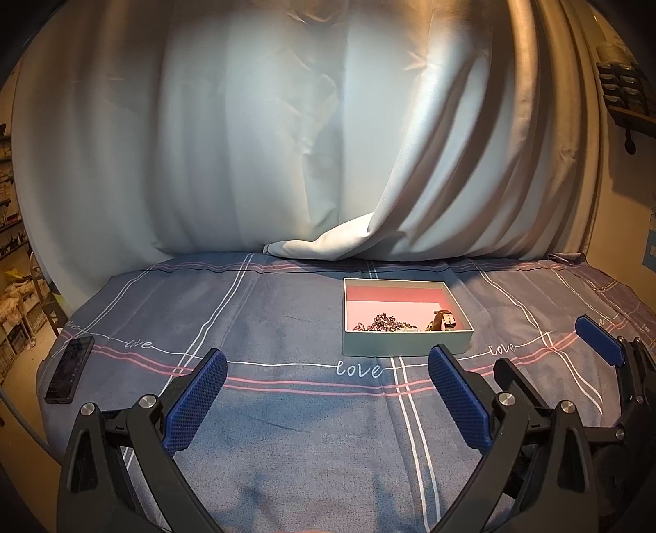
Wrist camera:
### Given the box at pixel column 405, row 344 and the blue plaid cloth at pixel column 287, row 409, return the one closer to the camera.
the blue plaid cloth

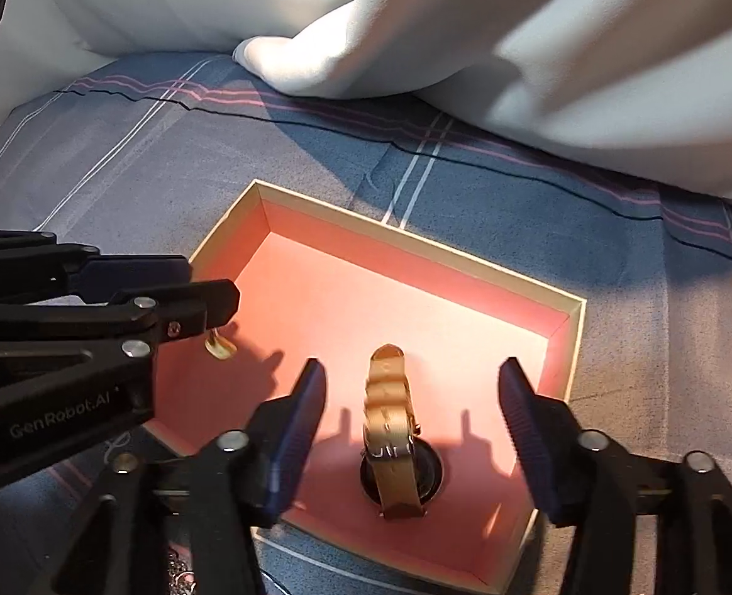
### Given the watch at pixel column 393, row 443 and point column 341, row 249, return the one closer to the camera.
the watch at pixel column 393, row 443

